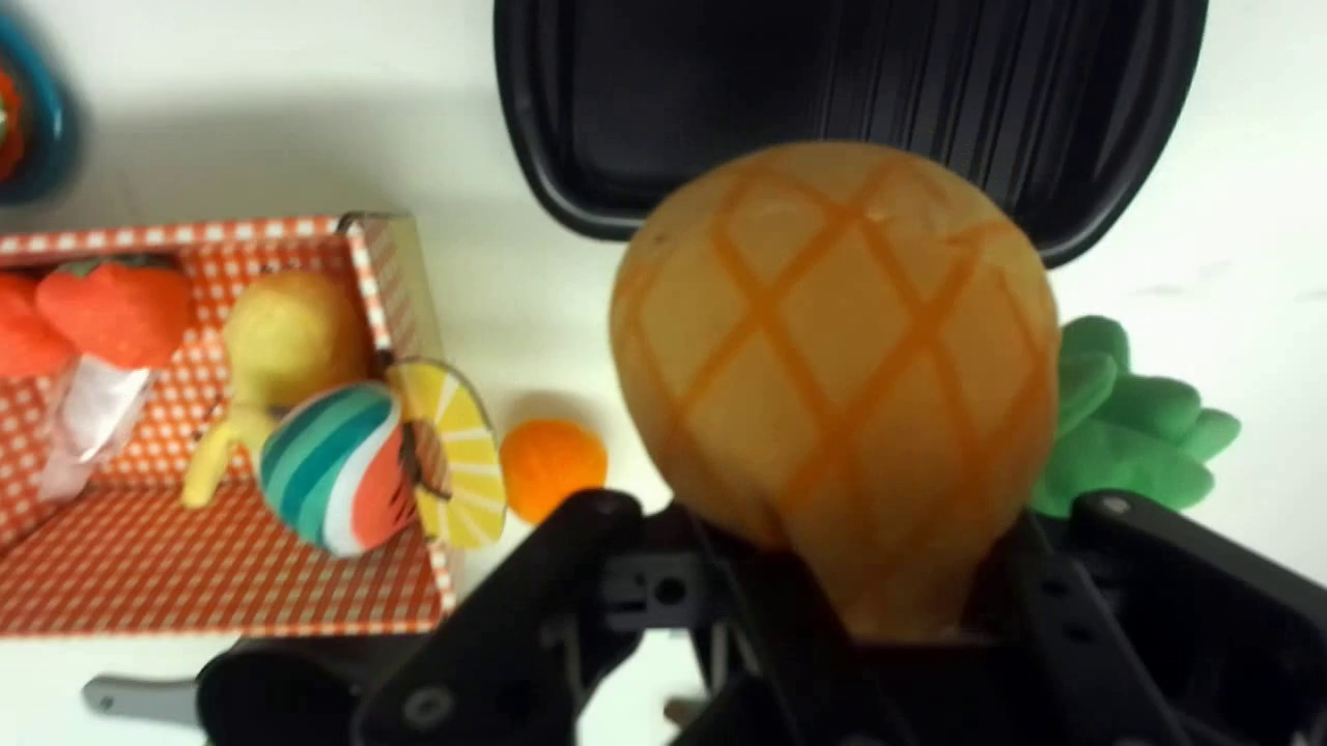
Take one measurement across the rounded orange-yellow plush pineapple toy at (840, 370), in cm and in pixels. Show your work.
Actual size ~ 6.1 cm
Opposite edges: (720, 527), (978, 190)
Apparent size = sqrt((978 - 720)**2 + (527 - 190)**2) = 424 px
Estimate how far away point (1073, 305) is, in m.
0.344
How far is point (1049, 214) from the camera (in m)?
0.313
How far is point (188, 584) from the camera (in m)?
0.346
